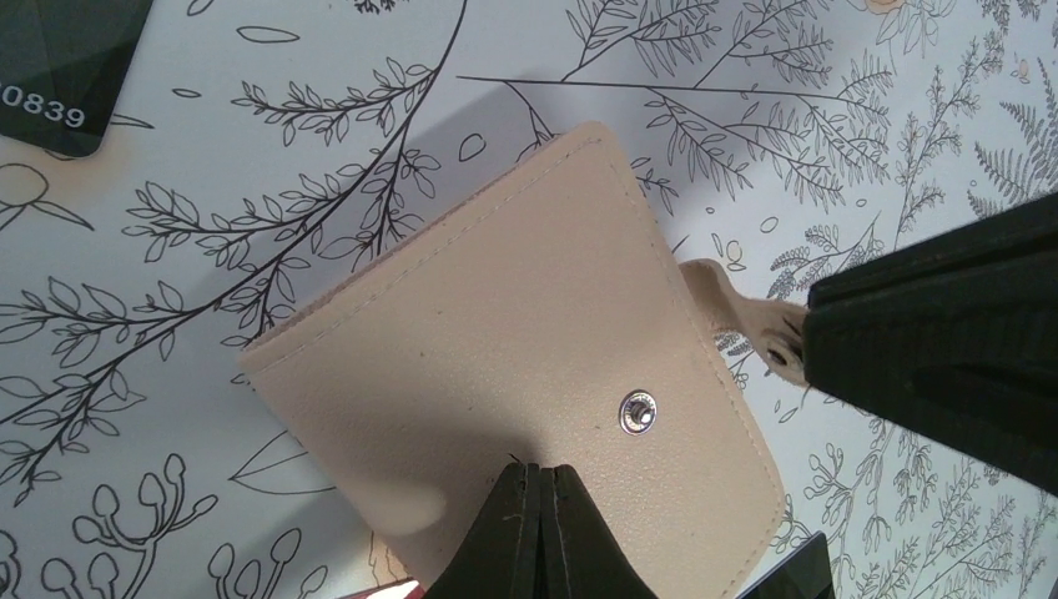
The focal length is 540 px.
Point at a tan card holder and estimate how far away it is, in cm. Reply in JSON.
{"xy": [464, 362], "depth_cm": 8.9}
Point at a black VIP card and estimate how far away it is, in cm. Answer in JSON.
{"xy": [67, 38], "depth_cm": 7.6}
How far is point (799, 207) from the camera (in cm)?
15.9
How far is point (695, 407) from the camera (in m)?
0.112
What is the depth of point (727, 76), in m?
0.142
